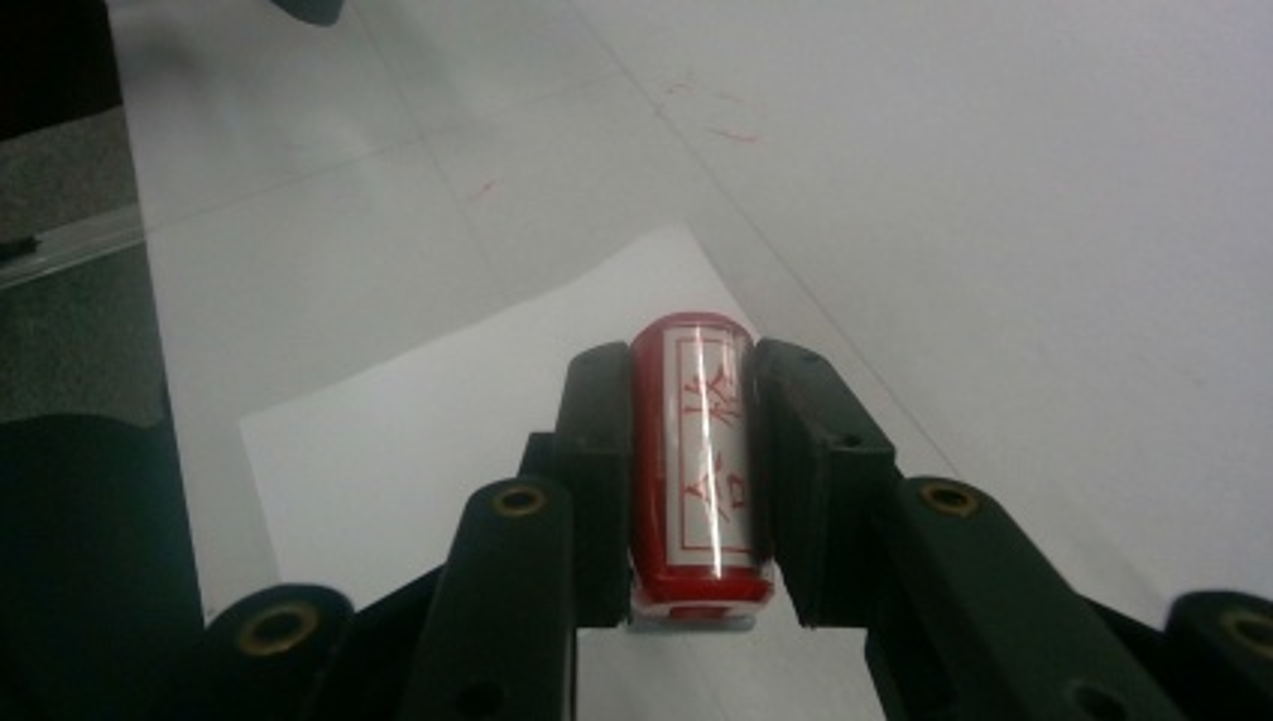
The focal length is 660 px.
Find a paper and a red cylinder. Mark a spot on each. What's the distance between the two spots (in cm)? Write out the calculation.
Paper: at (373, 455), depth ≈ 18.9 cm
Red cylinder: at (701, 548), depth ≈ 8.7 cm
Gap in the image plane ≈ 8.5 cm
Depth gap = 18.9 - 8.7 = 10.2 cm
Distance = sqrt(gap in the image plane^2 + depth gap^2) = sqrt(8.5^2 + 10.2^2) = 13.3 cm
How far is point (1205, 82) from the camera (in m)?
0.28
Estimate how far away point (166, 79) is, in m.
0.28
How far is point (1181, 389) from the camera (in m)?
0.20
